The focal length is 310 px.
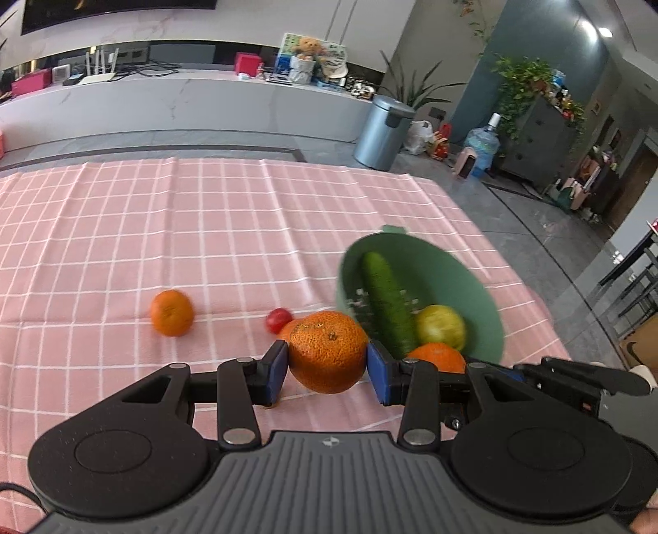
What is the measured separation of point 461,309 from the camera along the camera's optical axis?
0.357m

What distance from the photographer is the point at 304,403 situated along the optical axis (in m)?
0.265

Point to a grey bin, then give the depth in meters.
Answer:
(382,131), 1.495 meters

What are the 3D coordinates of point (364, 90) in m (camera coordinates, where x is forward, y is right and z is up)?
(1.655, 0.214, 1.142)

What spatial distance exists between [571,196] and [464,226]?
357.4 centimetres

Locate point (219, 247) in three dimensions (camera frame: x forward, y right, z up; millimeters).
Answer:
(365, -139, 33)

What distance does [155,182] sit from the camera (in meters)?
0.414

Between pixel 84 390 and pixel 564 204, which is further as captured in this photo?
pixel 564 204

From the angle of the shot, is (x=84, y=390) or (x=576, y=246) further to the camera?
(x=576, y=246)

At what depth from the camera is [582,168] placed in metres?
3.208

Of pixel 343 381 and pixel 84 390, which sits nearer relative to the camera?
pixel 343 381

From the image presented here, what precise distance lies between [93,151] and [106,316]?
4.596ft

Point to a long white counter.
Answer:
(164, 102)

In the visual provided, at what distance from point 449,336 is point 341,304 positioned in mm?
126

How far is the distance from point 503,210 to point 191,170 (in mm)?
2133

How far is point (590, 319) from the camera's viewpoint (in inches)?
54.33

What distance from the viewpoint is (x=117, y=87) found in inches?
40.95

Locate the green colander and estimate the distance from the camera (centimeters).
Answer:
(481, 311), 33.4 centimeters

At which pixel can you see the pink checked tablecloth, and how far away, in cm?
(164, 229), 35.4 cm

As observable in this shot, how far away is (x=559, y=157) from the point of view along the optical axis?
2.495 metres

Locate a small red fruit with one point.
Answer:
(277, 319)

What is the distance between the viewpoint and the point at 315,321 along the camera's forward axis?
0.149 m
